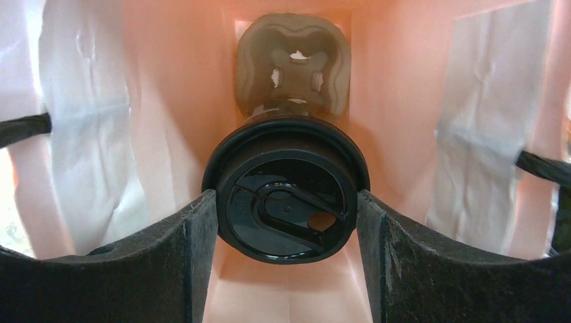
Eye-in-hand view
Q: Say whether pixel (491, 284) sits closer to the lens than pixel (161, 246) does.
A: yes
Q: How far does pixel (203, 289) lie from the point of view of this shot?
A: approx. 11.8 centimeters
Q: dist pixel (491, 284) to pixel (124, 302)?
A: approx. 7.3 centimeters
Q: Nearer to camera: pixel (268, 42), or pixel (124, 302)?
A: pixel (124, 302)
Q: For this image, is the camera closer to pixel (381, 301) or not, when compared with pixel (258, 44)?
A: yes
